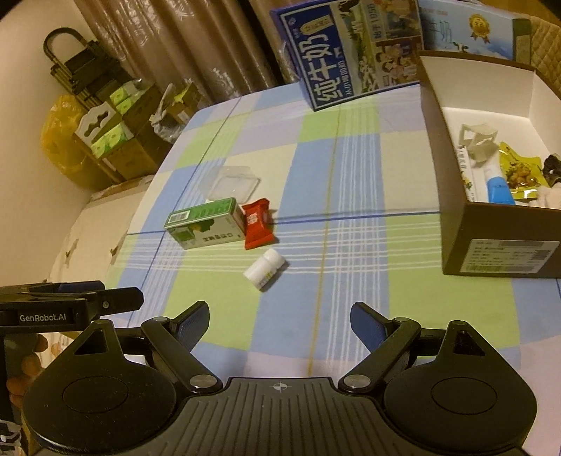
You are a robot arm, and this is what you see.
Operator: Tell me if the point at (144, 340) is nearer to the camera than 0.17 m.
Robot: Yes
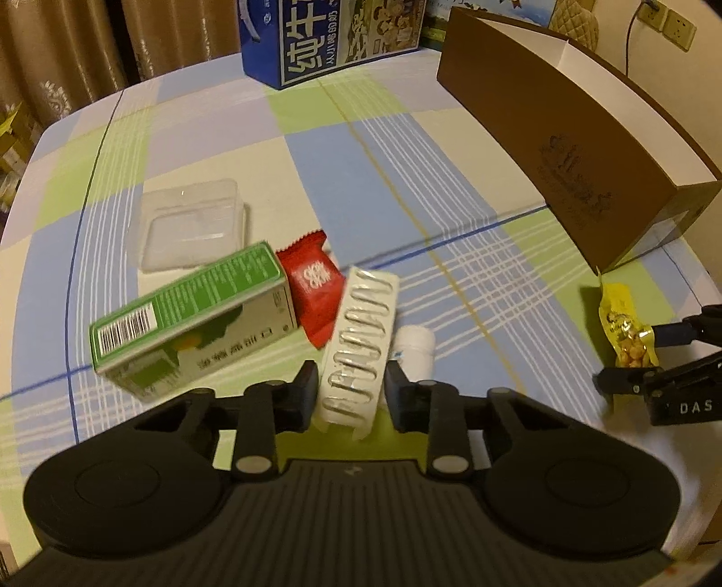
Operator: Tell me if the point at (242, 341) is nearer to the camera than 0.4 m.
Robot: Yes
